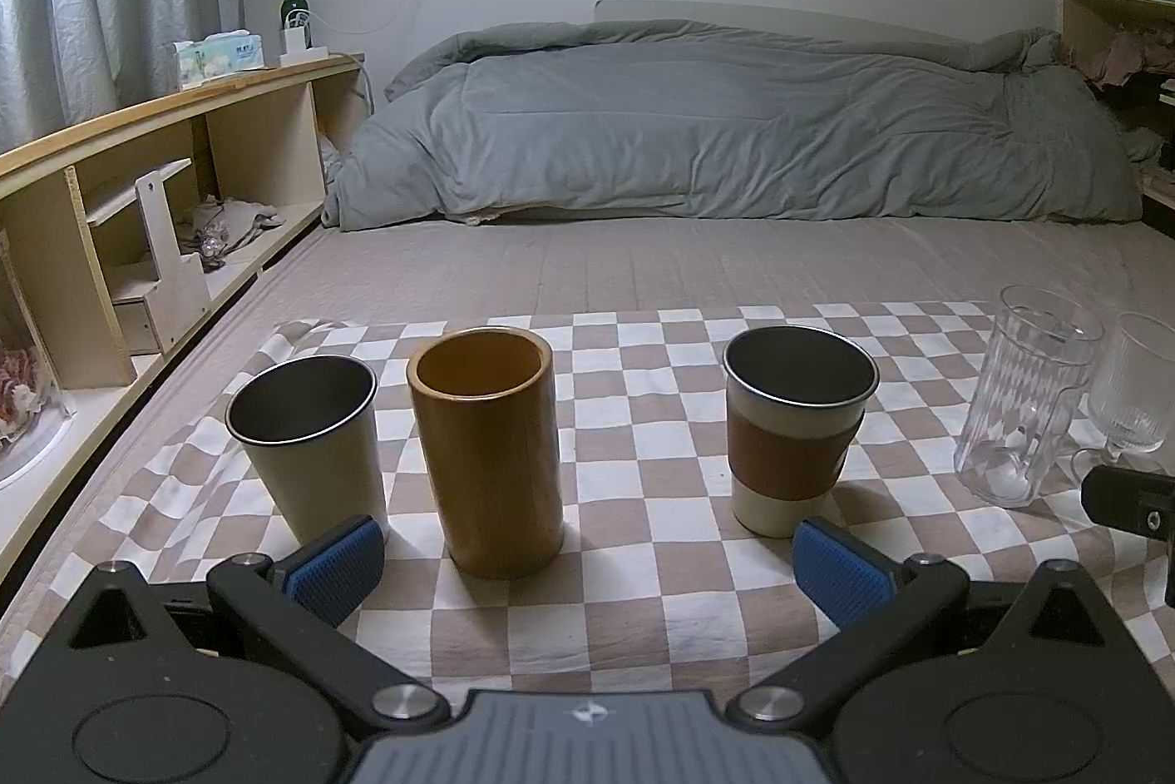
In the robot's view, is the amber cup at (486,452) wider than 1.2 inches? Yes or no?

yes

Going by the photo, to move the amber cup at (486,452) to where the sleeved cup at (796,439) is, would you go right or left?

right

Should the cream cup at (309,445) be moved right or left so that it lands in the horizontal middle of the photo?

right

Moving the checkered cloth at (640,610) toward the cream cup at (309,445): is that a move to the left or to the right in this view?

left

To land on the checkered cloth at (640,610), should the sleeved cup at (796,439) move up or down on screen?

down

